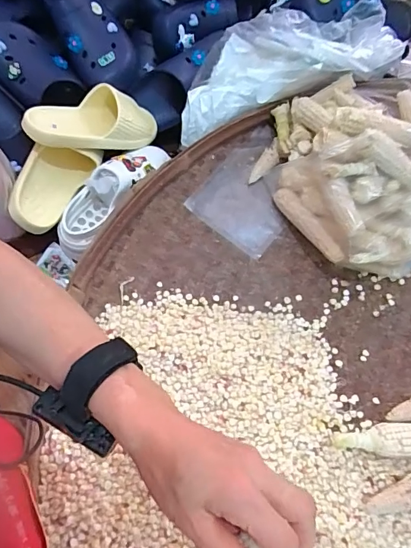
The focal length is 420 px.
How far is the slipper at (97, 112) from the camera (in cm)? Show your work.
Edges: (21, 120), (156, 120)
Actual span across the line of sight ≈ 22.5 cm
Apparent span = 156 - 21 = 135 px
Distance from the camera = focal length · actual span / apparent span = 420 · 22.5 / 135 = 70.0 cm
